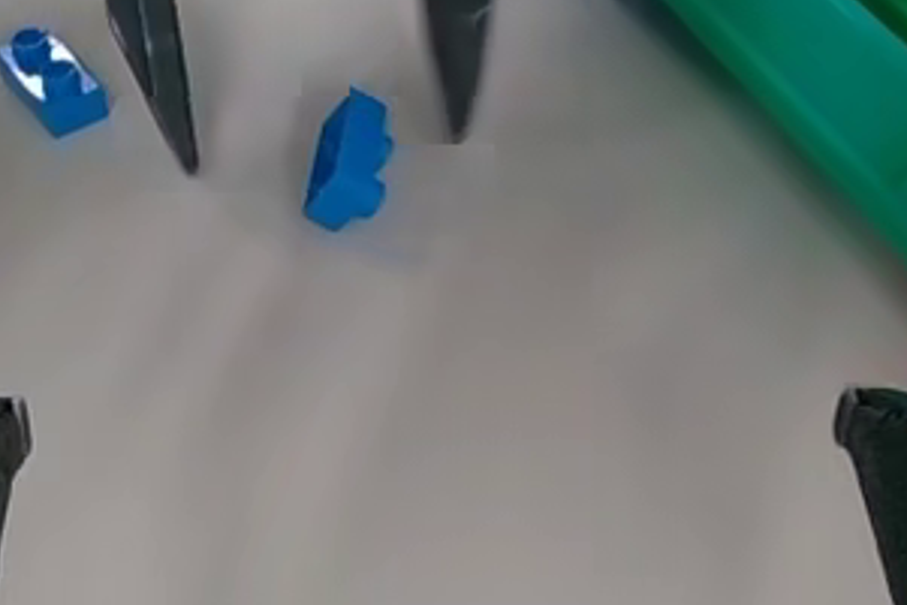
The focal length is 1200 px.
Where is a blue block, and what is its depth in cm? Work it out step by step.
Location: (345, 158)
Opposite edges: (336, 231), (366, 93)
Size in pixels = sqrt((366 - 336)^2 + (231 - 93)^2) = 141 px
True size: about 3.2 cm
Distance from the camera = focal length * true size / size in pixels = 1200 * 3.2 / 141 = 27.2 cm
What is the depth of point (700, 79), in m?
0.301
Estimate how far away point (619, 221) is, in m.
0.271
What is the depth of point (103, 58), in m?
0.310
